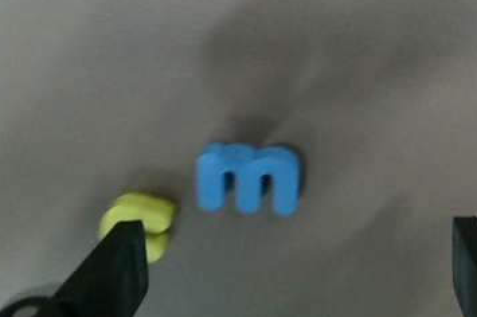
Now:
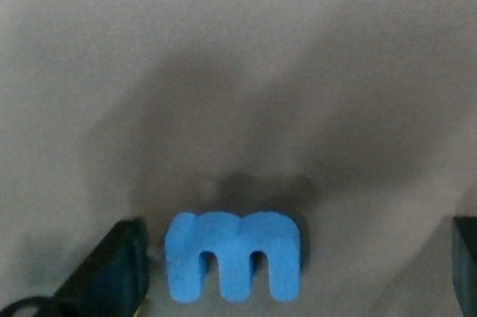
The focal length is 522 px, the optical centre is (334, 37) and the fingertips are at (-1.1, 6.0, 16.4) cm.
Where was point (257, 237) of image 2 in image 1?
[267, 163]
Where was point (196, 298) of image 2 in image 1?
[217, 208]
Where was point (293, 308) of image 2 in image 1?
[291, 222]
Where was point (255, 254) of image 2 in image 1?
[265, 177]
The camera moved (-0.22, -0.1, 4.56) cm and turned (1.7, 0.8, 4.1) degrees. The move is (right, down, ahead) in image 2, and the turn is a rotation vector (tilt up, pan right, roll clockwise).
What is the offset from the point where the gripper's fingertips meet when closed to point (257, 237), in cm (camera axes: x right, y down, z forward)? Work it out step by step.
Match in image 1: (267, 163)
Lens distortion: small
With the camera's turn undone = (267, 163) rotated by (-1.7, -0.8, -4.1) degrees = (269, 185)
Parallax in y = 185 − 237 = -52 px
Pixels from centre = 185 − 37 = 148 px
Depth = (focal length × move down − pixels from centre × move ahead) / parallax = (522 × (-0.1) − 148 × 4.56) / (-52) = (-52.2 − 674.88) / (-52) = -727.08 / (-52) = 14.0 cm
Right of the camera = (x − centre x) × depth / focal length = (257 − 334) × 14.0 / 522 = -2.1 cm
Down from the camera = (y − centre y) × depth / focal length = (237 − 37) × 14.0 / 522 = 5.4 cm
From the fingertips = (right, down, depth) − fingertips = (-2.1, 5.4, 14.0) − (-1.1, 6.0, 16.4) = (-1.0, -0.6, -2.4) cm
If I closed now, would that point be between the fingertips? yes
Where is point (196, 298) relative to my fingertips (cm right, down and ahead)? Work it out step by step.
Match in image 1: (217, 208)
Lens distortion: small
With the camera's turn undone = (217, 208) rotated by (-1.7, -0.8, -4.1) degrees = (221, 234)
Parallax in y = 234 − 298 = -64 px
Pixels from centre = 234 − 37 = 197 px
Depth = (focal length × move down − pixels from centre × move ahead) / parallax = (522 × (-0.1) − 197 × 4.56) / (-64) = (-52.2 − 898.32) / (-64) = -950.52 / (-64) = 14.9 cm
Right of the camera = (x − centre x) × depth / focal length = (196 − 334) × 14.9 / 522 = -3.9 cm
Down from the camera = (y − centre y) × depth / focal length = (298 − 37) × 14.9 / 522 = 7.5 cm
From the fingertips = (right, down, depth) − fingertips = (-3.9, 7.5, 14.9) − (-1.1, 6.0, 16.4) = (-2.8, 1.5, -1.5) cm
If I closed now, would that point be between the fingertips? maybe
